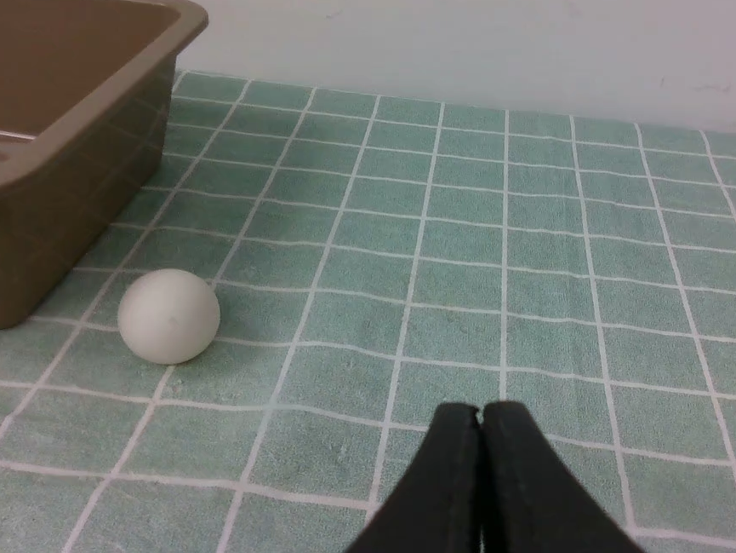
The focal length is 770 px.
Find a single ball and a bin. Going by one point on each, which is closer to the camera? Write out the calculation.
Single ball: pixel (169, 317), depth ≈ 32.1 cm
Bin: pixel (23, 170), depth ≈ 28.5 cm
Comparison: 28.5 < 32.1
Answer: bin
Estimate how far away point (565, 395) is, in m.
0.342
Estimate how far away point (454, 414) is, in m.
0.110
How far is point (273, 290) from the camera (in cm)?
38.7
